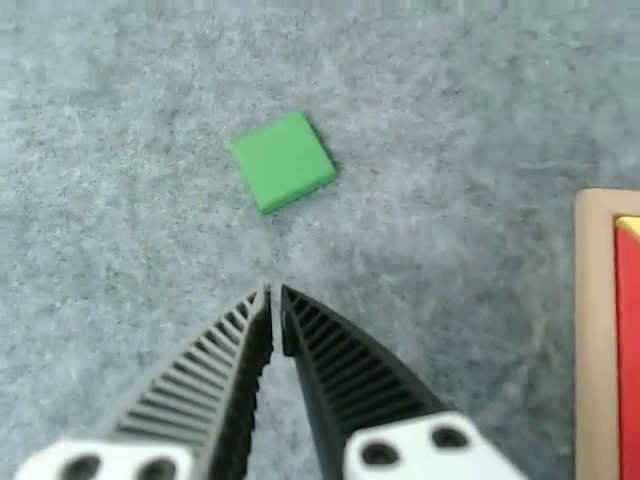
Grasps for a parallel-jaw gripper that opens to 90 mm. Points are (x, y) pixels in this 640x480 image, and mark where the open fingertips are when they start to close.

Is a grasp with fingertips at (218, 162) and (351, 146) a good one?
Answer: Yes

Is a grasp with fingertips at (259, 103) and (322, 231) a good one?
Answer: Yes

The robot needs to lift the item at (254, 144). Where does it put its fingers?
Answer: [[225, 194], [345, 137]]

